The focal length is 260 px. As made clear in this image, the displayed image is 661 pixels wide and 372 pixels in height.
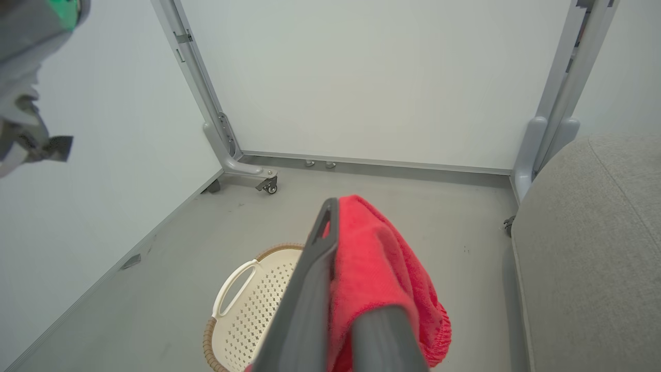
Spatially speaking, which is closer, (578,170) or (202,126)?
(578,170)

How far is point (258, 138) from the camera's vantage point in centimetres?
91.0

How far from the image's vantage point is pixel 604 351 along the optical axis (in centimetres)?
20.0

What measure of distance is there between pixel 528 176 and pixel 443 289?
1.207 feet

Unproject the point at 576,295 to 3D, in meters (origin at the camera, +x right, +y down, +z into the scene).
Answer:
(0.257, 0.116, 0.252)

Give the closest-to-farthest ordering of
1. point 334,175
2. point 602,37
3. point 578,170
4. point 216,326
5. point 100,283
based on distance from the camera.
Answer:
point 578,170, point 216,326, point 602,37, point 100,283, point 334,175

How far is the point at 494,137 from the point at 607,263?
47.8 cm

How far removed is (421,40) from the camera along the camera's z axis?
566mm

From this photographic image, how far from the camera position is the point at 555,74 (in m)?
0.517

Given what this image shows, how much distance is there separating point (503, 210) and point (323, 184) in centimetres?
52.4

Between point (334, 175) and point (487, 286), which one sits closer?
point (487, 286)

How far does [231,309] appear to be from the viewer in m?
0.416

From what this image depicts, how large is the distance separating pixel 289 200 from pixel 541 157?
27.32 inches

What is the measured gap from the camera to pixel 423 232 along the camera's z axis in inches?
25.38

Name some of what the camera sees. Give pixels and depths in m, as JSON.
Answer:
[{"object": "basket", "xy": [242, 299], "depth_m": 0.439}]

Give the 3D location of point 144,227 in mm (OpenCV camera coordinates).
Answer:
(-486, 111, 652)

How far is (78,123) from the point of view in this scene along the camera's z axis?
0.496 meters

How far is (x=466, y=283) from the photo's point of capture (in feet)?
1.710
